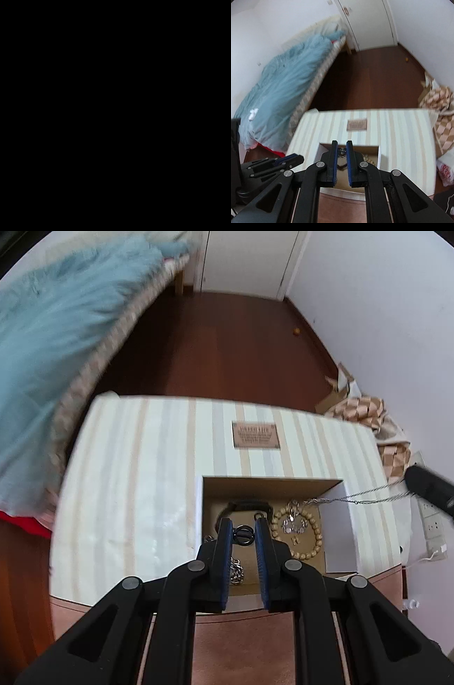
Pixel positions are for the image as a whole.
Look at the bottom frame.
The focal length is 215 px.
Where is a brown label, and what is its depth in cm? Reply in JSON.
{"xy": [256, 435], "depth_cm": 33.9}
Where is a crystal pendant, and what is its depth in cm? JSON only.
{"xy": [293, 523], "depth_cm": 28.4}
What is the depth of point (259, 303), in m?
1.606
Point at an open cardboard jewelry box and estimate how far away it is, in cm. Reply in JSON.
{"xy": [333, 531], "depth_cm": 26.0}
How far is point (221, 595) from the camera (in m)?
0.069
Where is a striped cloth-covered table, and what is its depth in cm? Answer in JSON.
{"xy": [129, 483], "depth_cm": 26.6}
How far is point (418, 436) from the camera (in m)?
0.640
